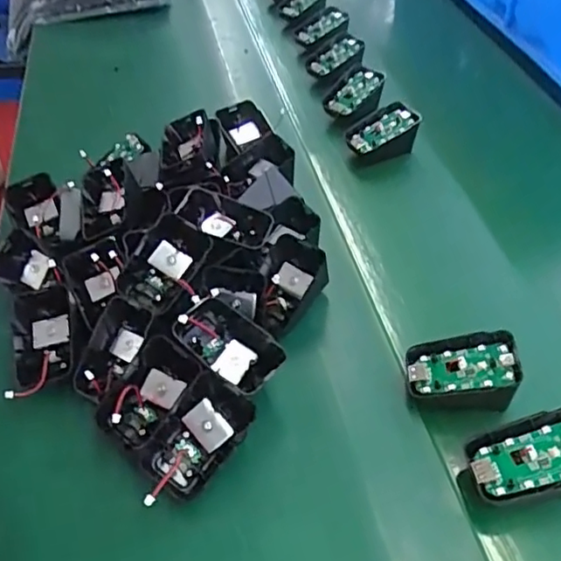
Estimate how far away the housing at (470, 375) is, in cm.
38.8
